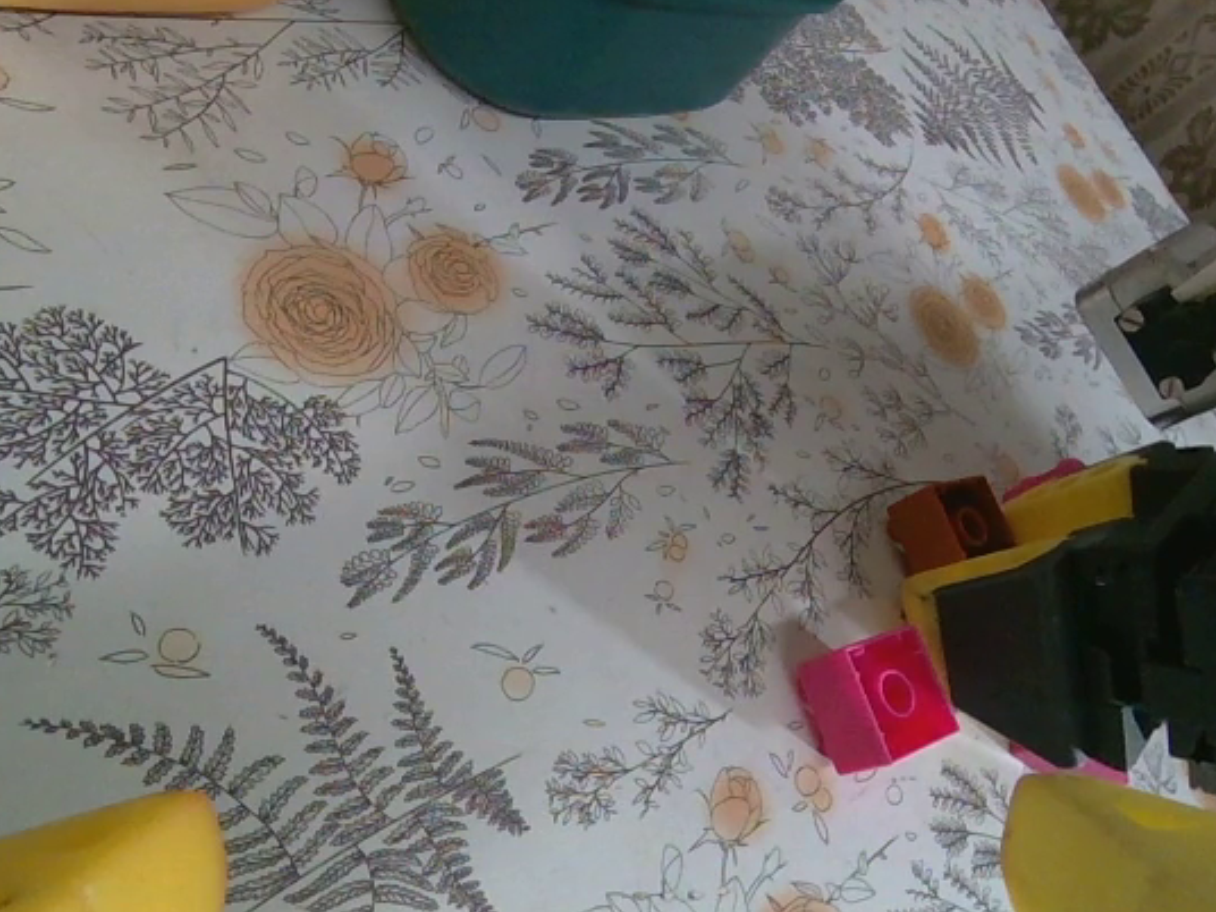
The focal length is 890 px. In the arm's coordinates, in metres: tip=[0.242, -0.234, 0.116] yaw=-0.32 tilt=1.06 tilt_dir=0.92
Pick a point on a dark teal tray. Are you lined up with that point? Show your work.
Dark teal tray: at (538, 37)
Going straight down, the gripper lands at: (353, 908)
Gap right in the image ≈ 0.013 m
Gap up in the image ≈ 0.222 m
Image right, in the arm's axes = (cos(yaw), sin(yaw)) = (cos(-0.32), sin(-0.32)) = (0.949, -0.315)
Image up, in the arm's axes = (-sin(yaw), cos(yaw)) = (0.315, 0.949)
Move = gap right × image right + gap up × image up = 0.013 × (0.949, -0.315) + 0.222 × (0.315, 0.949) = (0.082, 0.207) m
Target = tip + move = (0.242, -0.234) + (0.082, 0.207) = (0.324, -0.027) m
Distance to move = √(0.082² + 0.207²) = 0.223 m
Lined up (within 0.02 m)? 0.223 ≥ 0.02, so no
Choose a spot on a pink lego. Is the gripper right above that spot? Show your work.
Pink lego: at (872, 695)
Going straight down, the gripper lands at: (353, 908)
Gap right in the image ≈ 0.125 m
Gap up in the image ≈ 0.054 m
Image right, in the arm's axes = (cos(yaw), sin(yaw)) = (cos(-0.32), sin(-0.32)) = (0.949, -0.315)
Image up, in the arm's axes = (-sin(yaw), cos(yaw)) = (0.315, 0.949)
Move = gap right × image right + gap up × image up = 0.125 × (0.949, -0.315) + 0.054 × (0.315, 0.949) = (0.136, 0.012) m
Target = tip + move = (0.242, -0.234) + (0.136, 0.012) = (0.378, -0.222) m
Distance to move = √(0.136² + 0.012²) = 0.137 m
Lined up (within 0.02 m)? 0.137 ≥ 0.02, so no
